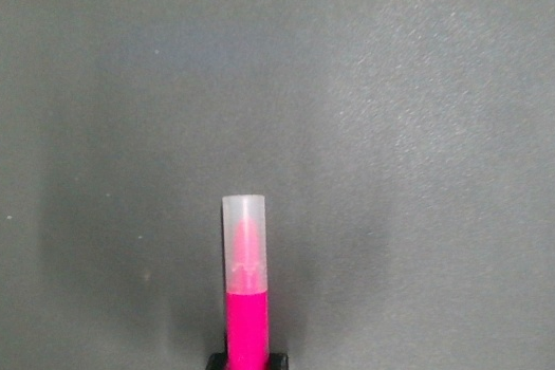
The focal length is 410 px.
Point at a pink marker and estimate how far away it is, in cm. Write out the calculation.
Location: (243, 210)
Edges: (227, 343), (267, 342)
Size in the image = sqrt((267 - 227)**2 + (343 - 342)**2) = 40 px
Actual size ~ 1.5 cm
Distance = focal length * actual size / size in the image = 410 * 1.5 / 40 = 15.4 cm
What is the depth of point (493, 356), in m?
0.15
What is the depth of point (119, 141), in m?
0.16
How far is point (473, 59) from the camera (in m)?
0.15
